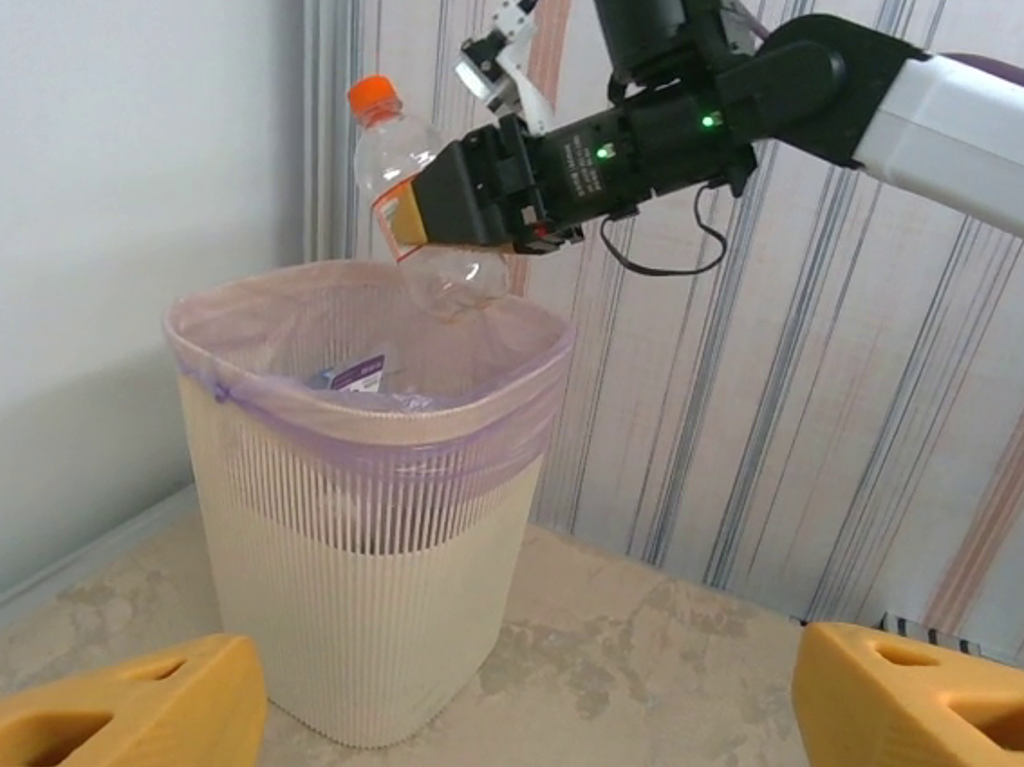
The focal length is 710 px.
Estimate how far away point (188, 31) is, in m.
0.690
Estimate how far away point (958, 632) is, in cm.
72.0
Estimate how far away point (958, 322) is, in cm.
62.2
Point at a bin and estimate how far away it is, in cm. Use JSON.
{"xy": [362, 569], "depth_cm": 43.3}
